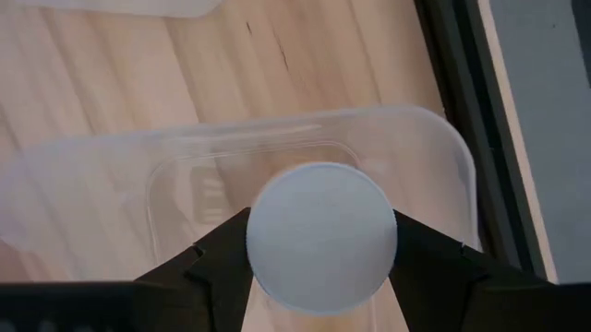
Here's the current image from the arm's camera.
In the left-right direction, how far is the wide medicine bottle at <321, 236> from the fingers, in centimetres? Answer: left by 0.2 cm
